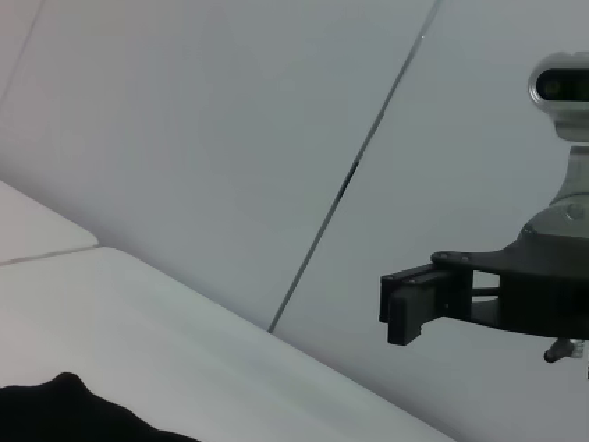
Question: Out of the surface at (178,110) and the surface at (242,413), which one is the farther away?
Answer: The surface at (178,110)

Question: Do you think the surface at (96,276) or the surface at (92,193) is closer to the camera?
Answer: The surface at (96,276)

Question: distance camera the surface at (287,147)
Report lengths in centimeters.
Answer: ~88.1cm

Question: depth from camera for the surface at (270,67)
Report lengths in centimeters.
Answer: ~87.7cm

Question: Need depth of the surface at (229,25) from the camera. Report lengths in centimeters.
Answer: ~88.2cm

